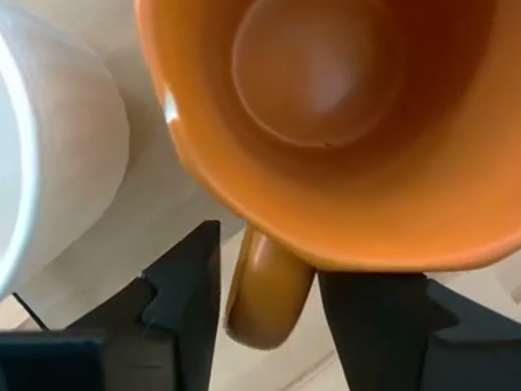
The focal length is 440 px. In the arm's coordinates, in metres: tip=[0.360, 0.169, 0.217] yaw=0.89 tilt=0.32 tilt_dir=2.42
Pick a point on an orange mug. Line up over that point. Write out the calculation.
Orange mug: pixel (389, 75)
Spot straight below the gripper: (270, 239)
Offset right in the image ≈ 0.040 m
Offset up in the image ≈ 0.045 m
Image right, in the arm's axes = (cos(yaw), sin(yaw)) = (cos(0.89), sin(0.89)) = (0.629, 0.777)
Image up, in the arm's axes = (-sin(yaw), cos(yaw)) = (-0.777, 0.629)
Move = offset right × image right + offset up × image up = 0.040 × (0.629, 0.777) + 0.045 × (-0.777, 0.629) = (-0.010, 0.059) m
Target = tip + move = (0.360, 0.169) + (-0.010, 0.059) = (0.350, 0.228) m
Distance to move = √((-0.010)² + 0.059²) = 0.060 m
Already lined up (within 0.02 m)? 0.060 ≥ 0.02, so no
